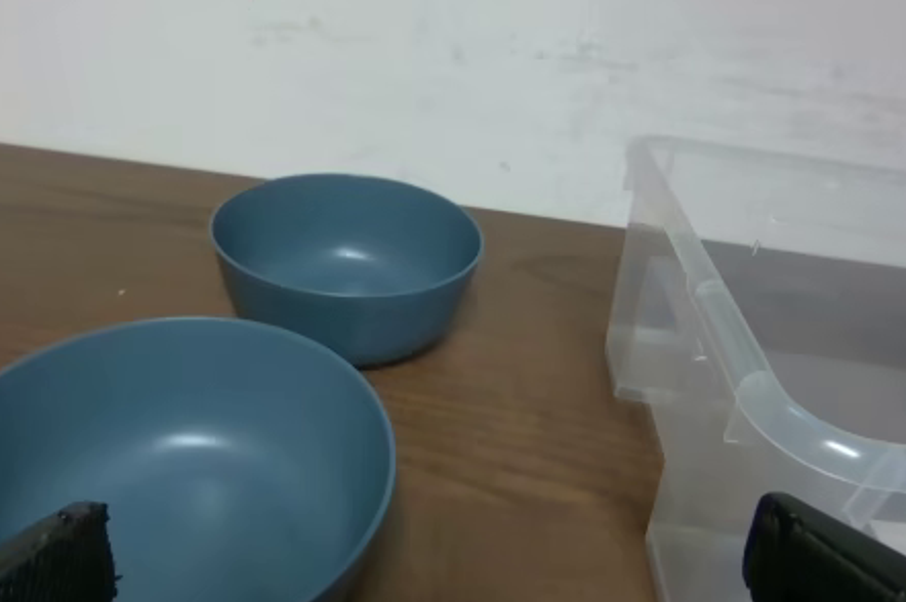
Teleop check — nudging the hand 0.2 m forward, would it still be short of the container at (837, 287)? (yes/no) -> Yes
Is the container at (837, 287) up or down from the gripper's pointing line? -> Down
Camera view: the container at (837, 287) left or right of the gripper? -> Right
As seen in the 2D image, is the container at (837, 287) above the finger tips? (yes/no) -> Yes
